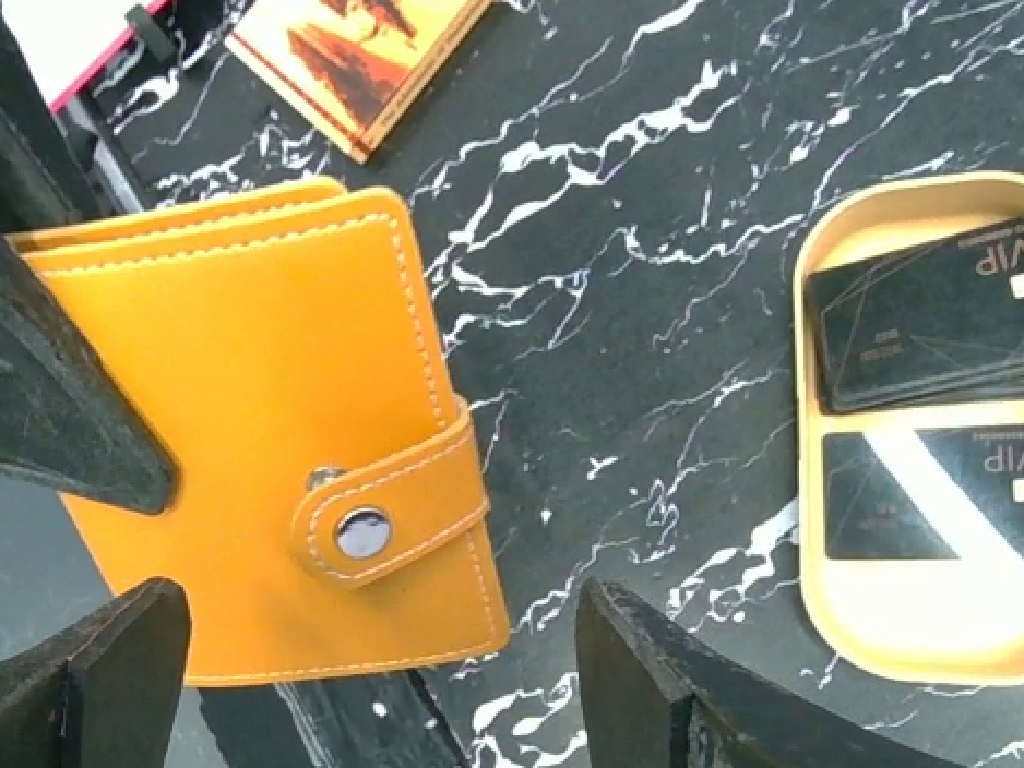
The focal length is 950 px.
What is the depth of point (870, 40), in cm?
40.9
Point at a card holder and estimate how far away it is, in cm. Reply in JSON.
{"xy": [247, 302], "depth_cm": 14.9}
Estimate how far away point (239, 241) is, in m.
0.144
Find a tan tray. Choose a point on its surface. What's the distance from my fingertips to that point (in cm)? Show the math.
Where the fingertips would meet: pixel (375, 599), depth ≈ 14.9 cm
Tan tray: pixel (929, 620), depth ≈ 37.7 cm
Ahead = object depth − fingertip depth = 37.7 − 14.9 = 22.8 cm
Right of the fingertips ≈ 21.0 cm
Down from the fingertips ≈ 3.6 cm
Total distance = √(ahead² + right² + down²) = √(22.8² + 21.0² + 3.6²) = 31.2 cm
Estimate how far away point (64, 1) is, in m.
0.540
